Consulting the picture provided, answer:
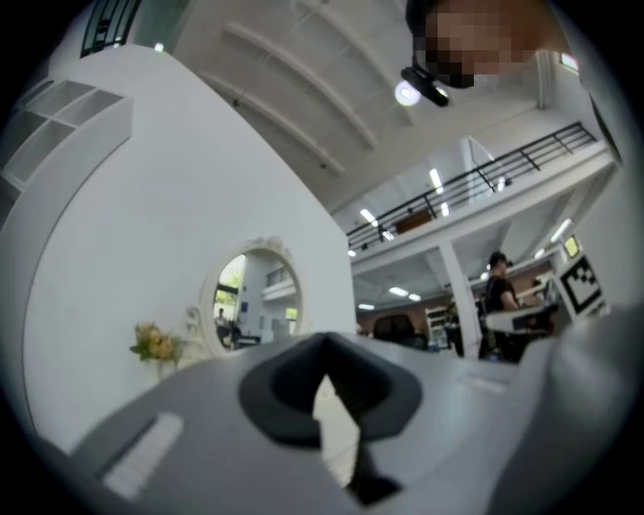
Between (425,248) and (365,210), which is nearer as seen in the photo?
(425,248)

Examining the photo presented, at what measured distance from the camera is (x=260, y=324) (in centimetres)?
65.8

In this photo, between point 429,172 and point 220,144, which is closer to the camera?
point 220,144

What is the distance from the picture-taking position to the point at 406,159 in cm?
350.0

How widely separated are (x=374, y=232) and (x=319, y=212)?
8.857ft

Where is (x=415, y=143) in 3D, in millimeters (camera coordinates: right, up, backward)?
(2604, 3241, -3305)

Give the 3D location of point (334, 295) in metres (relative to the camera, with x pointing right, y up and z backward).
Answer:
(0.083, -0.277, -1.079)

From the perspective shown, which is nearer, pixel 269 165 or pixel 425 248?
pixel 269 165

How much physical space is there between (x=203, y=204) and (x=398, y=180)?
5.193 meters

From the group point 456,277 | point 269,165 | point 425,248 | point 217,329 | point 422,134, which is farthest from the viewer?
point 422,134

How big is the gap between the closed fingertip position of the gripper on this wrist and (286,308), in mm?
751

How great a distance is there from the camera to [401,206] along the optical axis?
129.22 inches

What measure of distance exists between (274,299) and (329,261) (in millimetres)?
551

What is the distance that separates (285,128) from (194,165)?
422.4 centimetres

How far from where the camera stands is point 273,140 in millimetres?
3654

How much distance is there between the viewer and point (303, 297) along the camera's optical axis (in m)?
0.842

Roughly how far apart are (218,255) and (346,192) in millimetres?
4754

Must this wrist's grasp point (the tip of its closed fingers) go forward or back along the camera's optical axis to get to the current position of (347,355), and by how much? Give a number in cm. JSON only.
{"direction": "back", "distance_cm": 2.4}

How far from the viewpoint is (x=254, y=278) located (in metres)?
0.719

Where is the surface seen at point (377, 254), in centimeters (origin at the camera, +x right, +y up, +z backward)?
(119.2, 5.0, -319.7)

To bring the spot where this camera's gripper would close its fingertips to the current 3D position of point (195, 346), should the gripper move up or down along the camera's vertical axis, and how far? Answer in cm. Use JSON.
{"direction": "down", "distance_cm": 27.2}

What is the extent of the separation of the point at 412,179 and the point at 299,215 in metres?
4.829

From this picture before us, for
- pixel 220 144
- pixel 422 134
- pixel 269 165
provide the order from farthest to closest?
pixel 422 134, pixel 269 165, pixel 220 144

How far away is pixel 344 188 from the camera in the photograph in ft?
15.554

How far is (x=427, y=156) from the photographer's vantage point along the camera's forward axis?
3.105 m

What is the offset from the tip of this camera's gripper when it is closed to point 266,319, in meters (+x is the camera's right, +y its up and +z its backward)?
(-0.289, -0.253, -0.580)

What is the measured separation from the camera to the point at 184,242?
19.08 inches
